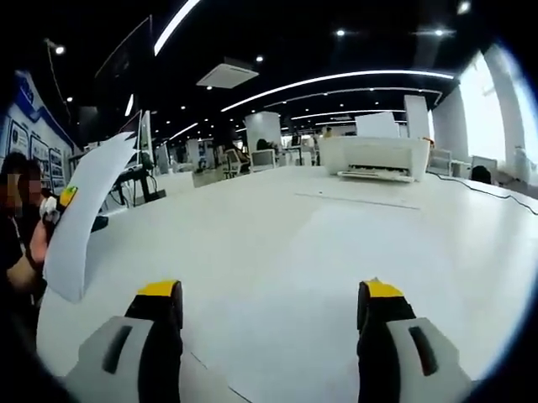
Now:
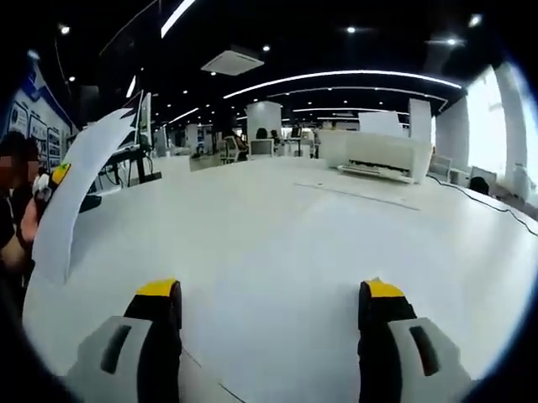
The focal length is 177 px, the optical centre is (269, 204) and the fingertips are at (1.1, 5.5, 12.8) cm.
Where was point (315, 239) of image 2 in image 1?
[316, 247]
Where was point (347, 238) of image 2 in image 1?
[347, 244]
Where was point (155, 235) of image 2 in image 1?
[163, 252]
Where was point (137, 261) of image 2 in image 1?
[147, 277]
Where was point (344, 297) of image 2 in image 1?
[344, 300]
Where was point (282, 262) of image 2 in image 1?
[284, 271]
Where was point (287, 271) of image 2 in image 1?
[289, 279]
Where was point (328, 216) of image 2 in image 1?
[329, 223]
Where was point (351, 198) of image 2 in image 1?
[352, 203]
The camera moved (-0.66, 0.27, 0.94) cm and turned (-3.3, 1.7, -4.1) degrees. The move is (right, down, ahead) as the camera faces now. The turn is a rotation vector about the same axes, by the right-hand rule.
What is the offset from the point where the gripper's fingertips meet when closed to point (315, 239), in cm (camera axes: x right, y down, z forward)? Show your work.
In image 1: (316, 247)
Lens distortion: small
Corrected for the turn = (316, 247) rotated by (3.3, -1.7, 4.1) degrees = (307, 239)
Shift in x = 307 - 315 = -8 px, too small to triangulate
Estimated depth ≈ 18.4 cm
Right of the camera ≈ 5.0 cm
Down from the camera ≈ 3.9 cm
Offset = (right, down, depth) - fingertips = (5.0, 3.9, 18.4) - (1.1, 5.5, 12.8) = (3.9, -1.6, 5.6) cm
Between the fingers? no
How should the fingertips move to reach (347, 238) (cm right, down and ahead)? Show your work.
In image 1: (347, 244)
Lens distortion: small
Corrected for the turn = (347, 244) rotated by (3.3, -1.7, 4.1) degrees = (337, 238)
Shift in x = 337 - 347 = -10 px
Pixels from centre = 337 - 269 = 68 px
Depth = (focal length * move right - pixels from centre * move ahead) / shift = (177 * (-0.66) - 68 * 0.94) / (-10) = (-116.82 - 63.92) / (-10) = -180.74 / (-10) = 18.1 cm
Right of the camera ≈ 8.7 cm
Down from the camera ≈ 3.9 cm
Offset = (right, down, depth) - fingertips = (8.7, 3.9, 18.1) - (1.1, 5.5, 12.8) = (7.6, -1.6, 5.3) cm
Between the fingers? no
